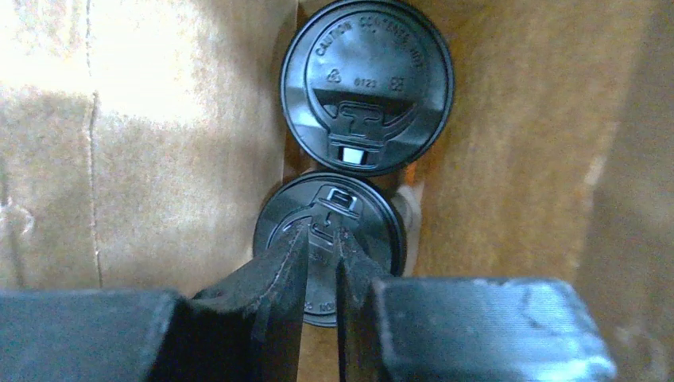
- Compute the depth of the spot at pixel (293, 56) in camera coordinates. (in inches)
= 6.6
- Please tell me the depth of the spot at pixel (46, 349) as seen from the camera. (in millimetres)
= 31
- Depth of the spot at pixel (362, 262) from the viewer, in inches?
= 3.8
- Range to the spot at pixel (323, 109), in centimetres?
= 17.2
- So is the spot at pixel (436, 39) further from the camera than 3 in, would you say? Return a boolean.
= true
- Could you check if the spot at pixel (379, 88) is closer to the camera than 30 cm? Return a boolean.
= true
